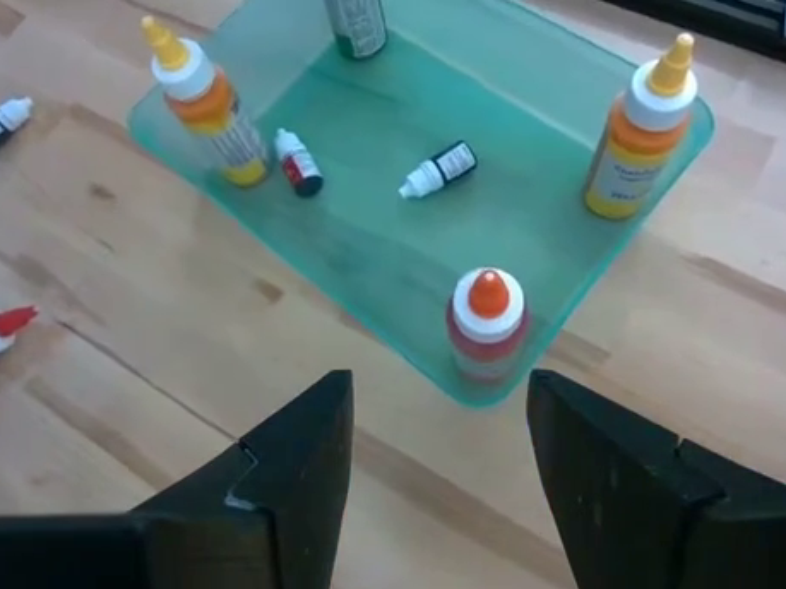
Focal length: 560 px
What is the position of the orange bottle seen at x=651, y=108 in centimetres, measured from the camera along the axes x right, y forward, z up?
(10.6, 23.2, 8.3)

